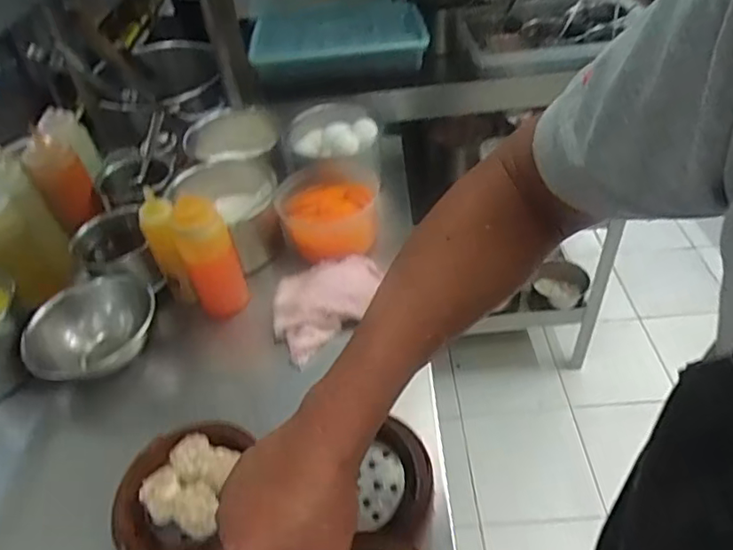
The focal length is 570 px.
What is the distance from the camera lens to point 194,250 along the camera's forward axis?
0.691 metres

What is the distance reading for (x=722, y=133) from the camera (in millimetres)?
247

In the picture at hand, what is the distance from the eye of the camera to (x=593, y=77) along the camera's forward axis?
0.322m

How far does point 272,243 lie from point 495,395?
909mm

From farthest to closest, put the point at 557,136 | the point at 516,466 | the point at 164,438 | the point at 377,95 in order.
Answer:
the point at 516,466 → the point at 377,95 → the point at 164,438 → the point at 557,136

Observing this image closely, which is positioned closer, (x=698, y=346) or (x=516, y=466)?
(x=516, y=466)

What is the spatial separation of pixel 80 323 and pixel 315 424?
0.479 meters

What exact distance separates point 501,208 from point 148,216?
0.464m

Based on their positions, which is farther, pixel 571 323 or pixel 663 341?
pixel 663 341

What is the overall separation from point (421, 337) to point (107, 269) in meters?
0.522

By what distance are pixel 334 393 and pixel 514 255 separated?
160 mm

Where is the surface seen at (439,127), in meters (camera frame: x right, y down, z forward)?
(0.175, -0.353, 1.356)

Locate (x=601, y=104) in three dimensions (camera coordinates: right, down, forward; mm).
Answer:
(128, -93, 310)

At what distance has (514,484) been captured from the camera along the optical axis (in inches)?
55.90

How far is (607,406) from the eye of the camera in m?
1.571

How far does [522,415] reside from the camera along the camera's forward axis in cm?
154.4

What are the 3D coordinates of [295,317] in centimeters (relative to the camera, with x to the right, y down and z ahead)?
(-9.0, 5.3, 71.4)

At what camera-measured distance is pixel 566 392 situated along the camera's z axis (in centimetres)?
157.8

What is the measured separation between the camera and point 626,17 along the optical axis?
1115mm

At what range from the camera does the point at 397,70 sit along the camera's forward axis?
3.413 ft

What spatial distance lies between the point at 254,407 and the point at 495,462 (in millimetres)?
822

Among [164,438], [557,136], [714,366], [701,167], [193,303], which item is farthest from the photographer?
[193,303]

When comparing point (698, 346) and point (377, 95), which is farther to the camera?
point (698, 346)
